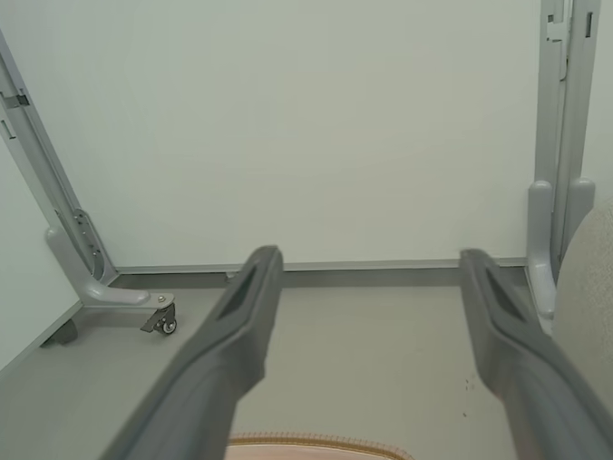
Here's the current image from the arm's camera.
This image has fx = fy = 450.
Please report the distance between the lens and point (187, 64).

809mm

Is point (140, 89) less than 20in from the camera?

no

